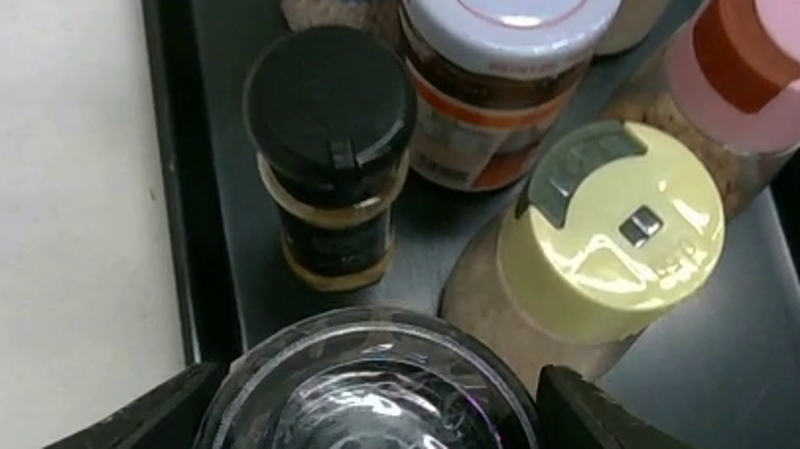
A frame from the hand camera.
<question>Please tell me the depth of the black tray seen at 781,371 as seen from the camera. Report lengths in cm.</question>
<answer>Roughly 28.2 centimeters.</answer>
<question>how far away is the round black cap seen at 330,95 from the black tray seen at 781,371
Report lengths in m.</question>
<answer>Roughly 0.201 meters.</answer>
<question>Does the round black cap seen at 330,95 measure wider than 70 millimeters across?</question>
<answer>No.</answer>
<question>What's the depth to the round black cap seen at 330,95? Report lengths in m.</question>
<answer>Roughly 0.180 meters.</answer>
